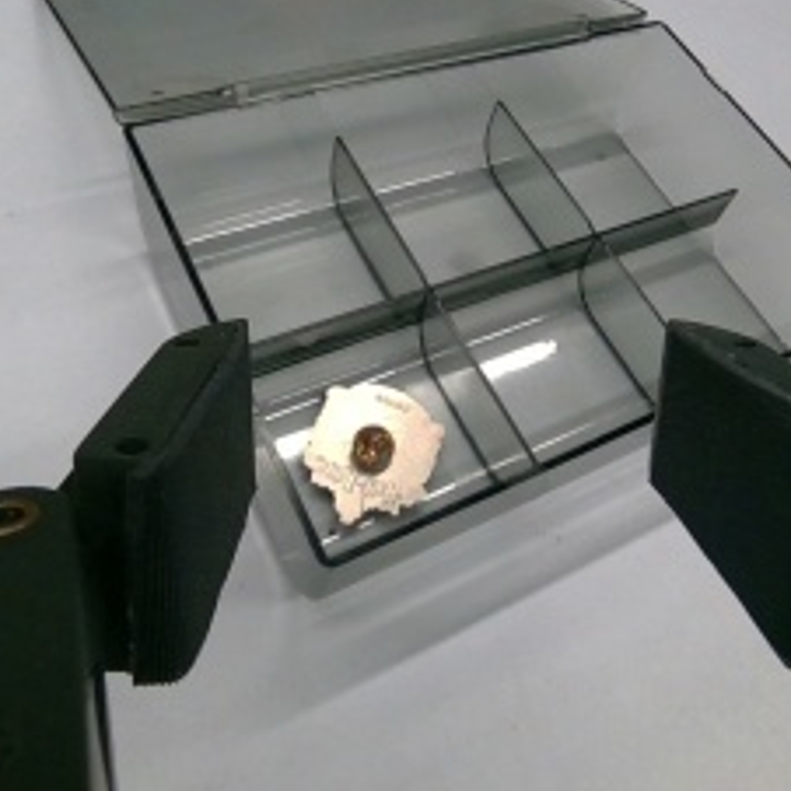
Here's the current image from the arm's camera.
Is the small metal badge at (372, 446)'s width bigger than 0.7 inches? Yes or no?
Yes

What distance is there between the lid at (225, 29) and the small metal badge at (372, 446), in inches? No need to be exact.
They're about 6 inches apart.

